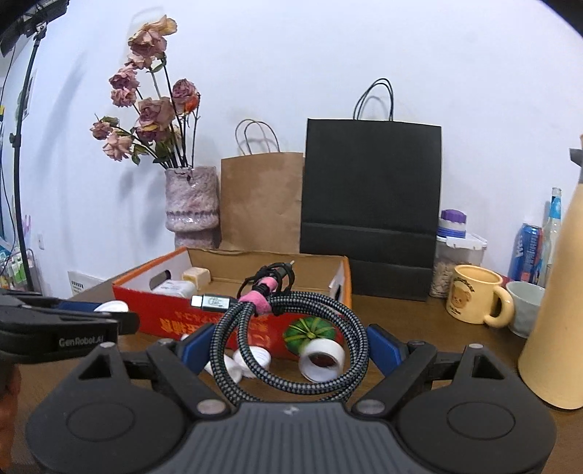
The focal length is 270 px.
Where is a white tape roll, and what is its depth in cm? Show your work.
Location: (319, 361)
Edges: (299, 357), (343, 363)
Apparent span = √((343 - 299)² + (363 - 357)²) = 44 px
Real span ≈ 4.5 cm
Distance from the camera = focal length · real span / apparent span = 270 · 4.5 / 44 = 27.6 cm
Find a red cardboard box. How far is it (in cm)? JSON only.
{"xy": [164, 316], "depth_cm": 32.3}
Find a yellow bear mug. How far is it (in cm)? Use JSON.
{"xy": [476, 290], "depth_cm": 36.3}
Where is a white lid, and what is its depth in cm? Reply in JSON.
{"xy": [472, 242], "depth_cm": 42.0}
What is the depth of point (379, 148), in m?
0.432
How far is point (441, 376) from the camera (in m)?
0.081
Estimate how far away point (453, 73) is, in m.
0.418
